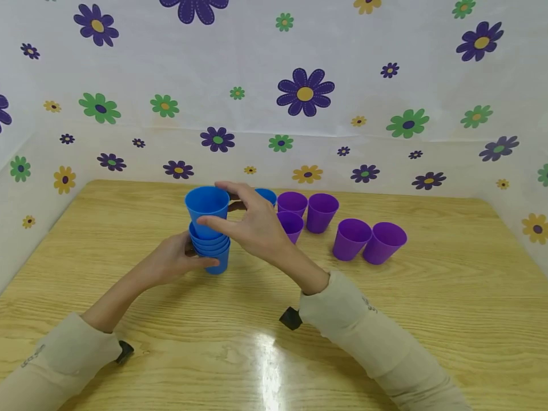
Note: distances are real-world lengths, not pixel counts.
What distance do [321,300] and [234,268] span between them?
227 millimetres

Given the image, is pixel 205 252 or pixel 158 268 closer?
pixel 158 268

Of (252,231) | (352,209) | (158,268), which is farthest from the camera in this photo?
(352,209)

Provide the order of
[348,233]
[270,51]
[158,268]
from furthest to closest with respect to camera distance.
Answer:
[348,233] → [270,51] → [158,268]

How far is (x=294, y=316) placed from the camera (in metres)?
0.387

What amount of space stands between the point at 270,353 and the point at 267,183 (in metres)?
0.406

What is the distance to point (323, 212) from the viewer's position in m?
0.577

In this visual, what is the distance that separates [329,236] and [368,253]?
0.092 meters

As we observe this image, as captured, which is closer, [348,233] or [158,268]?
[158,268]

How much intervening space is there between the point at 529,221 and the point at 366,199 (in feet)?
1.023

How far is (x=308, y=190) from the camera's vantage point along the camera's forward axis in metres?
0.703

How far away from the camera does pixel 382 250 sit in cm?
52.2

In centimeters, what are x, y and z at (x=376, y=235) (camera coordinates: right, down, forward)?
(18.3, 5.9, 51.1)

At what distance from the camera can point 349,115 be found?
0.535 meters

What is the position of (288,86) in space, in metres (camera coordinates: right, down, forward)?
(0.026, -0.230, 0.492)

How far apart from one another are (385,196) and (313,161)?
21.4 centimetres

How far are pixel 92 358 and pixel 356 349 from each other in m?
0.323

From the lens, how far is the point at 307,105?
1.705 feet

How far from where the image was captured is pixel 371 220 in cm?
64.9

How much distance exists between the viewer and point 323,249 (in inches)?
22.74

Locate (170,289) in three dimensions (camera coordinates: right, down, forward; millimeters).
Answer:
(-184, 166, 492)

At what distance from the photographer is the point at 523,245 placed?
24.10 inches

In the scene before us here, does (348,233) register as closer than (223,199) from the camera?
No
